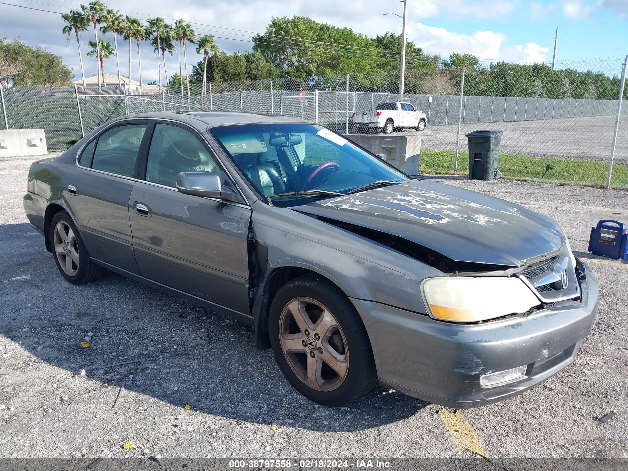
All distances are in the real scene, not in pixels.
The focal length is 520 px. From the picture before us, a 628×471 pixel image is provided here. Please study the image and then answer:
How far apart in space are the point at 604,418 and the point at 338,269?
5.58 feet

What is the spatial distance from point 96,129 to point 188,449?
324cm

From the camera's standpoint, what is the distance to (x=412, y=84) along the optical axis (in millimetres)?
37094

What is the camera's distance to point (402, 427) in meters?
2.80

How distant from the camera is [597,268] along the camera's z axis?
5.44 m

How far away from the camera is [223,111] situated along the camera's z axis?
442 cm

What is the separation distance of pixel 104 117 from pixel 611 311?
820 inches

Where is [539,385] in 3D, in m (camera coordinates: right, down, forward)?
(1.31, 0.87, 3.02)

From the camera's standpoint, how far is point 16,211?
8289 mm

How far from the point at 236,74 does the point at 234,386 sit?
59813mm

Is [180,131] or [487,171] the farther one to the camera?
[487,171]

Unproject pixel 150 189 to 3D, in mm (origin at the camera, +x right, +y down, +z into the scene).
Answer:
(-1226, -347, 3891)

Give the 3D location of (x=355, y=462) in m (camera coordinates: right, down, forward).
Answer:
(0.20, 1.10, 2.52)

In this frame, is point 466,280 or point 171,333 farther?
point 171,333

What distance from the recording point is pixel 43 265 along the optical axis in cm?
560

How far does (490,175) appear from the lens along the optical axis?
11641mm

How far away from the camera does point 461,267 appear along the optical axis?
2547 millimetres

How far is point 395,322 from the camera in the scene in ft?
8.33

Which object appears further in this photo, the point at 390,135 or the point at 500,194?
the point at 390,135

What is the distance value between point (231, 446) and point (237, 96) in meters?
20.4

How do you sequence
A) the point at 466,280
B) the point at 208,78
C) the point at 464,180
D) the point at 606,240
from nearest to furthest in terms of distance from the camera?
the point at 466,280 < the point at 606,240 < the point at 464,180 < the point at 208,78

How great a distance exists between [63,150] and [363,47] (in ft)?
204

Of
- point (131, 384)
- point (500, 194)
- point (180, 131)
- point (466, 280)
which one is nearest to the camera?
point (466, 280)
